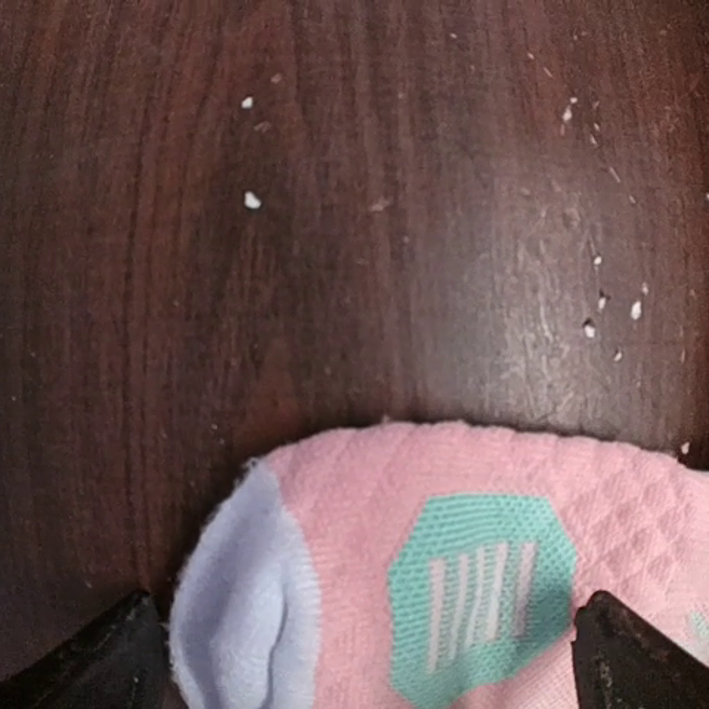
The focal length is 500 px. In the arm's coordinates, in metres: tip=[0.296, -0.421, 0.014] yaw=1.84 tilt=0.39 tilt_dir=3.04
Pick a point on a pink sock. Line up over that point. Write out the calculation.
Pink sock: pixel (396, 564)
Going straight down, the gripper lands at: (370, 627)
Offset right in the picture ≈ 0.005 m
Offset up in the picture ≈ 0.015 m
Picture right, in the arm's axes = (cos(yaw), sin(yaw)) = (cos(1.84), sin(1.84)) = (-0.266, 0.964)
Picture up, in the arm's axes = (-sin(yaw), cos(yaw)) = (-0.964, -0.266)
Move = offset right * picture right + offset up * picture up = 0.005 * (-0.266, 0.964) + 0.015 * (-0.964, -0.266) = (-0.016, 0.001) m
Target = tip + move = (0.296, -0.421) + (-0.016, 0.001) = (0.280, -0.420) m
Length of the move = sqrt((-0.016)^2 + 0.001^2) = 0.016 m
Lined up before moving (within 0.02 m)? 0.016 < 0.02, so yes
